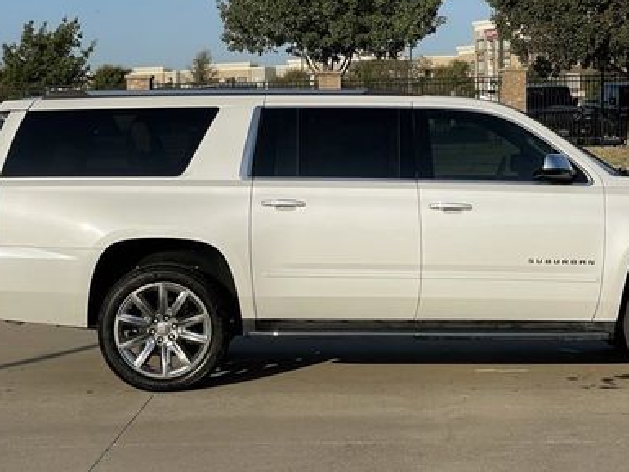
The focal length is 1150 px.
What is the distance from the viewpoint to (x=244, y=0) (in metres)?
45.8

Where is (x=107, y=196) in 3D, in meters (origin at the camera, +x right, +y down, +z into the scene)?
(-1.32, -0.25, 7.37)

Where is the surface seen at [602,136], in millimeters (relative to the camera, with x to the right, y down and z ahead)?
(8756, -3034, 34445)

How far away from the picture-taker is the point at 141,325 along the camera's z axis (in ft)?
24.4

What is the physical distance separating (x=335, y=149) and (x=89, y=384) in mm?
2301

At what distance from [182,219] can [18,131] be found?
1.27 metres

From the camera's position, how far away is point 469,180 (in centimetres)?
727

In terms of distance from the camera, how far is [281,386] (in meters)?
7.69

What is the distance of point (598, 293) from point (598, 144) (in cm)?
2789

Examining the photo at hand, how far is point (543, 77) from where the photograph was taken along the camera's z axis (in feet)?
112

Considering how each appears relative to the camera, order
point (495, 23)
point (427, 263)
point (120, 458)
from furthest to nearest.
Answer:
point (495, 23) → point (427, 263) → point (120, 458)

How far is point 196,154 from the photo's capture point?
746 centimetres

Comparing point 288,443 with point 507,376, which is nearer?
point 288,443

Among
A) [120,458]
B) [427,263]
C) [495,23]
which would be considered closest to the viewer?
[120,458]

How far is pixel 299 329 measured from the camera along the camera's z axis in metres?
7.41

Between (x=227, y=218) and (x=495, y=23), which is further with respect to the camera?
(x=495, y=23)

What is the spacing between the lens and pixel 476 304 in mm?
7193

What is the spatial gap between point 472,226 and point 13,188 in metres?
2.93

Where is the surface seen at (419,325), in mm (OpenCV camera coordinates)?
(667, 573, 7292)

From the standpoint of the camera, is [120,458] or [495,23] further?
[495,23]

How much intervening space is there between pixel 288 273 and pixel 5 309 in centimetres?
183

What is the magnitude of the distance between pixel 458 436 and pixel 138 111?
2991mm

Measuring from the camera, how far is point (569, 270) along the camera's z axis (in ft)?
23.4
